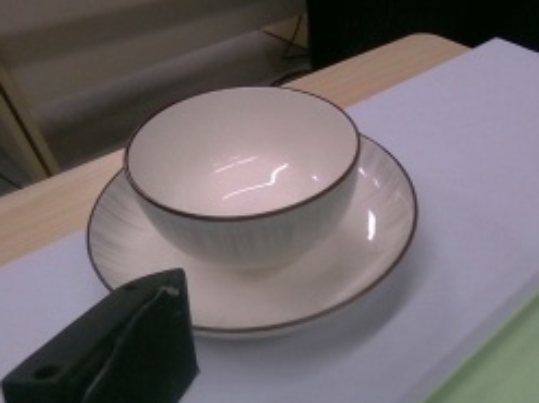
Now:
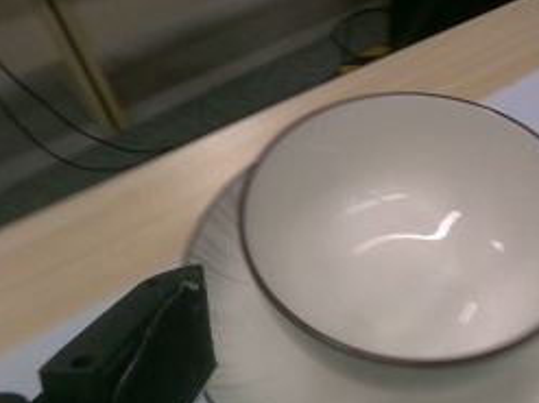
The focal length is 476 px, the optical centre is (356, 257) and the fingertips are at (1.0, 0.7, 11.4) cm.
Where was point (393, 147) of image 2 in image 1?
[243, 124]
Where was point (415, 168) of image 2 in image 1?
[261, 138]
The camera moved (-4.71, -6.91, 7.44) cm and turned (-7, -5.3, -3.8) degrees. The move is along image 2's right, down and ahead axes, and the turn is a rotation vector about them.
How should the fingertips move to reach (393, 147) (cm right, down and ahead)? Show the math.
Match in image 1: (243, 124)
Lens distortion: small
With the camera's turn undone = (243, 124) rotated by (7, 5.3, 3.8) degrees = (296, 56)
Parallax in x = 296 − 393 = -97 px
Pixels from centre = 296 − 356 = -60 px
Depth = (focal length × move right − pixels from centre × move ahead) ÷ parallax = (476 × (-4.71) − (-60) × 7.44) ÷ (-97) = (-2241.96 − (-446.4)) ÷ (-97) = -1795.56 ÷ (-97) = 18.5 cm
Right of the camera = (x − centre x) × depth ÷ focal length = (393 − 356) × 18.5 ÷ 476 = 1.4 cm
Down from the camera = (y − centre y) × depth ÷ focal length = (147 − 257) × 18.5 ÷ 476 = -4.3 cm
Offset = (right, down, depth) − fingertips = (1.4, -4.3, 18.5) − (1.0, 0.7, 11.4) = (0.4, -5.0, 7.1) cm
Between the fingers? no
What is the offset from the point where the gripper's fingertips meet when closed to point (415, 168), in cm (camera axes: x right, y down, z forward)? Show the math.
Match in image 1: (261, 138)
Lens distortion: small
With the camera's turn undone = (261, 138) rotated by (7, 5.3, 3.8) degrees = (313, 71)
Parallax in x = 313 − 415 = -102 px
Pixels from centre = 313 − 356 = -43 px
Depth = (focal length × move right − pixels from centre × move ahead) ÷ parallax = (476 × (-4.71) − (-43) × 7.44) ÷ (-102) = (-2241.96 − (-319.92)) ÷ (-102) = -1922.04 ÷ (-102) = 18.8 cm
Right of the camera = (x − centre x) × depth ÷ focal length = (415 − 356) × 18.8 ÷ 476 = 2.3 cm
Down from the camera = (y − centre y) × depth ÷ focal length = (168 − 257) × 18.8 ÷ 476 = -3.5 cm
Offset = (right, down, depth) − fingertips = (2.3, -3.5, 18.8) − (1.0, 0.7, 11.4) = (1.3, -4.2, 7.4) cm
Between the fingers? no
